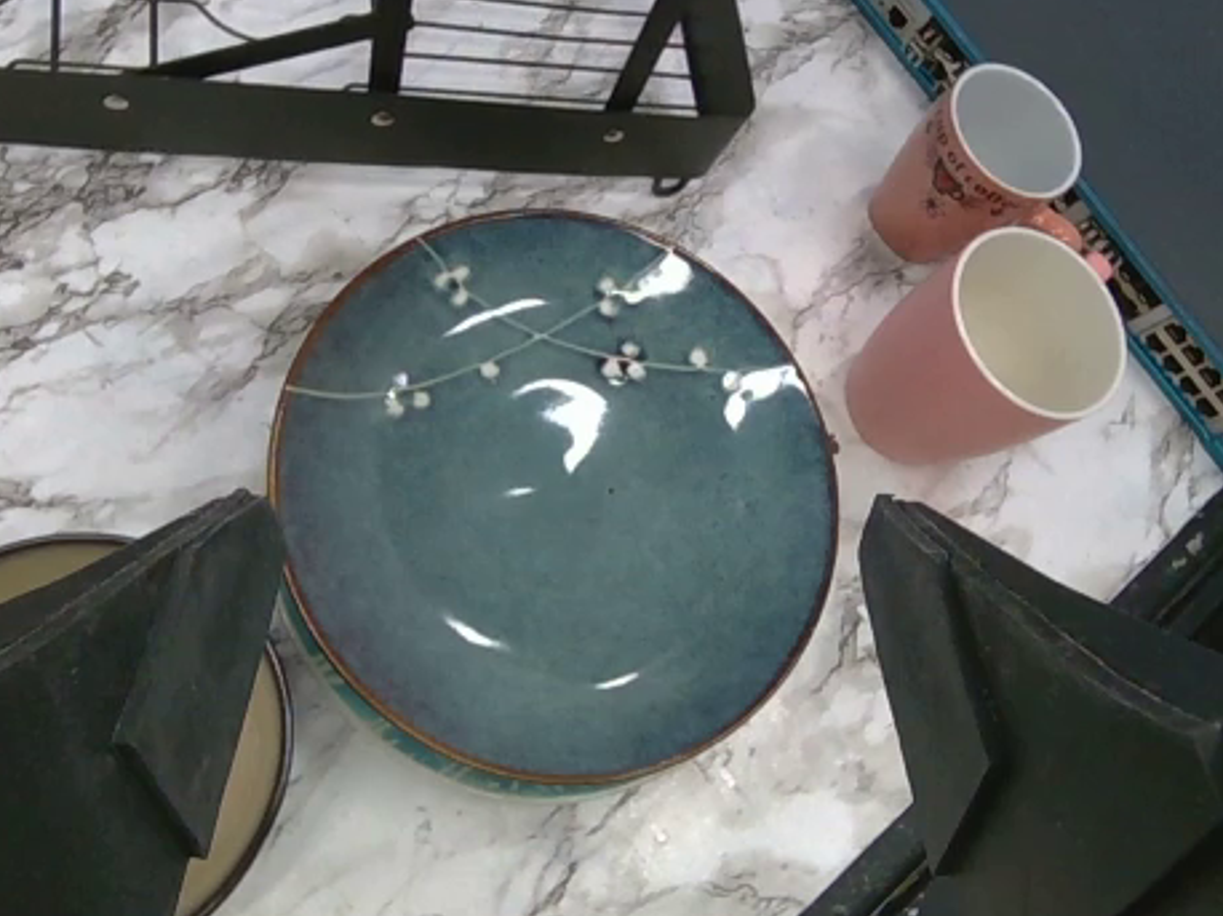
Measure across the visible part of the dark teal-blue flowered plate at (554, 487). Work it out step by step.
Actual size ≈ 21.5 cm
Opposite edges: (552, 209), (552, 794)
Size in pixels = 794 - 209 = 585 px
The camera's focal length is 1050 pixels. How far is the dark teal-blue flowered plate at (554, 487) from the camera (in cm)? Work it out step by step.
Distance = focal length × actual size / size in pixels = 1050 × 21.5 / 585 = 38.6 cm
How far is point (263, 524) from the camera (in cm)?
14.6
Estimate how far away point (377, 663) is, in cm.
34.5
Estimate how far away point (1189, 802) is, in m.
0.068
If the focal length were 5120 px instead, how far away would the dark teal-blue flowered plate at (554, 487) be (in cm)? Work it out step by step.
Distance = focal length × actual size / size in pixels = 5120 × 21.5 / 585 = 188.2 cm
